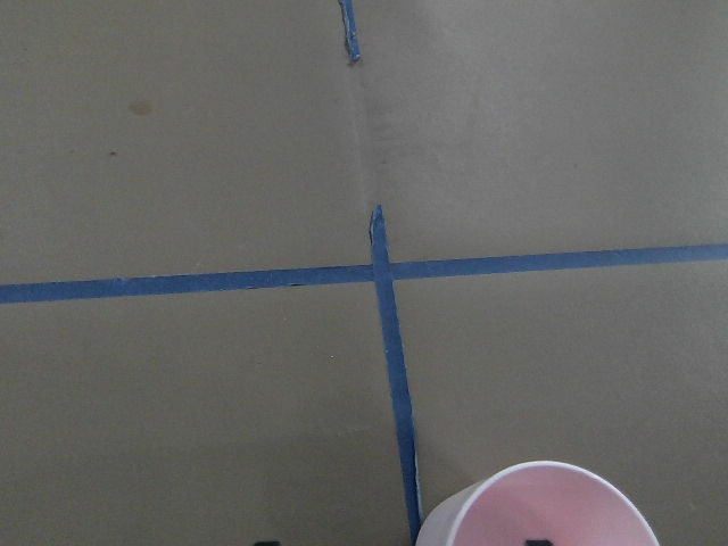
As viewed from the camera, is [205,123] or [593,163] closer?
[205,123]

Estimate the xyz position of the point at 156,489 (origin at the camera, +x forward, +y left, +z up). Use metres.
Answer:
(0.235, 0.093, -0.095)

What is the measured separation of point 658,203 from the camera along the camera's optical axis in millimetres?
330

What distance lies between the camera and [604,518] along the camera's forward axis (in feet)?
0.743

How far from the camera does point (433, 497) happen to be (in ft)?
0.816

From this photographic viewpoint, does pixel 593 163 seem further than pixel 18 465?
Yes

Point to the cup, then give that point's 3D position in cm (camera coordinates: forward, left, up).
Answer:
[536,513], at (24.2, -7.9, -10.9)

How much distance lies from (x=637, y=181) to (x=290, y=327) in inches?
9.30

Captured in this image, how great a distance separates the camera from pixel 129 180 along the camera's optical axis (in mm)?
289

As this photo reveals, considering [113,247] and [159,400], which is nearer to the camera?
[159,400]

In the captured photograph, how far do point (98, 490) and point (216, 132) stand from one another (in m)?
0.196

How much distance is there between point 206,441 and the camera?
9.64 inches

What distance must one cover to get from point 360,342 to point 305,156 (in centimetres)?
11.6

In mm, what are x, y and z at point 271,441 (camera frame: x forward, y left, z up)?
(249, 44, -78)

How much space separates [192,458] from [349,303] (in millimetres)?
106

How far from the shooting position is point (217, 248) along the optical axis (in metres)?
0.281

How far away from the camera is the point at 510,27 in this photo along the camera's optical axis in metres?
0.371

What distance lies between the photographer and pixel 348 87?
333mm
